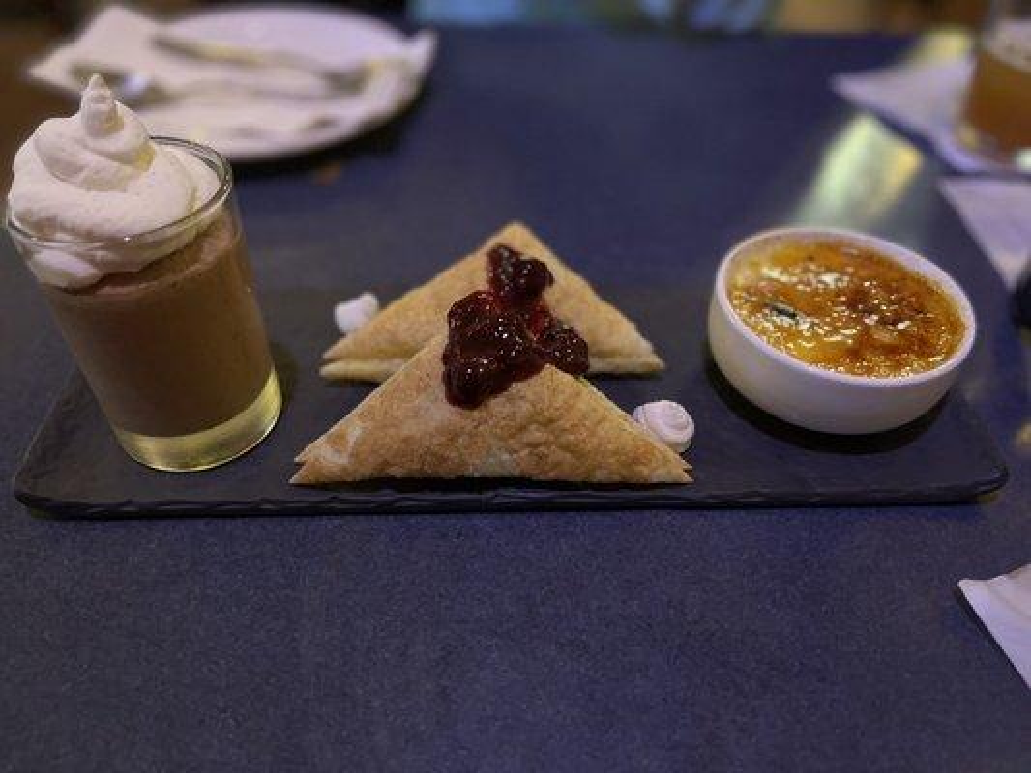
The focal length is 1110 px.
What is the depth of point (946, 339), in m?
0.426
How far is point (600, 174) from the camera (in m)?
0.626
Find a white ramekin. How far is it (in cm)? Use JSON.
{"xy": [819, 383], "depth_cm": 40.4}
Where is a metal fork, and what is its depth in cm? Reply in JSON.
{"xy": [269, 60], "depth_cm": 65.6}
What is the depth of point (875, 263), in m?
0.459
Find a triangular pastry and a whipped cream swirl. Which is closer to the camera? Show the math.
Triangular pastry: at (486, 433), depth ≈ 39.5 cm
Whipped cream swirl: at (101, 190), depth ≈ 35.7 cm
Comparison: 35.7 < 39.5
Answer: whipped cream swirl
